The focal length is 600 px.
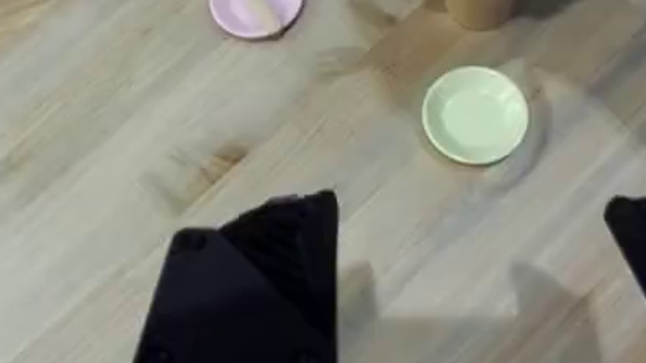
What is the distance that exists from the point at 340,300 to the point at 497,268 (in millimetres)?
115

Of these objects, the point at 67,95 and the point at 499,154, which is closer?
the point at 499,154

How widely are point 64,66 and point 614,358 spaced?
481 mm

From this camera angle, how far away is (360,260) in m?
0.438

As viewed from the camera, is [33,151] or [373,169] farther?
[33,151]

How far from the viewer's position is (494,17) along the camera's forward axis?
46.2 centimetres

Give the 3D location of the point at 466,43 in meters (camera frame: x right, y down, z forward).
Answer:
(0.117, -0.112, 0.476)

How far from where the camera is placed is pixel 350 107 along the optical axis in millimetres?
471

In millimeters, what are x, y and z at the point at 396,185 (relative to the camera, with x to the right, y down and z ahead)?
(56, 3, 451)

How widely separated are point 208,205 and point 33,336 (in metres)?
0.158

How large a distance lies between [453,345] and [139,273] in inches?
9.27

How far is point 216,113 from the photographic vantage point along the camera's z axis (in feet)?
1.578

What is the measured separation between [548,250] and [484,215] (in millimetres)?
51

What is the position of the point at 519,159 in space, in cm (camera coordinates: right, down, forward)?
(14.9, -1.7, 44.7)

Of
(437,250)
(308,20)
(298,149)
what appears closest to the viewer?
(437,250)

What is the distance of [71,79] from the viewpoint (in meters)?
0.502

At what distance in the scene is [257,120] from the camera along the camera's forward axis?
476 mm

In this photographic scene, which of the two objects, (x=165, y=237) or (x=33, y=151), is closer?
(x=165, y=237)

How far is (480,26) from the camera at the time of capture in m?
0.473

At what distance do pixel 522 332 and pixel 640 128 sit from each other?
0.590 feet

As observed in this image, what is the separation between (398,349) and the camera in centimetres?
41.9

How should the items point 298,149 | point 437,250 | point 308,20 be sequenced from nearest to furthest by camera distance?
point 437,250 < point 298,149 < point 308,20

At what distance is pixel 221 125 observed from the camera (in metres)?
0.478
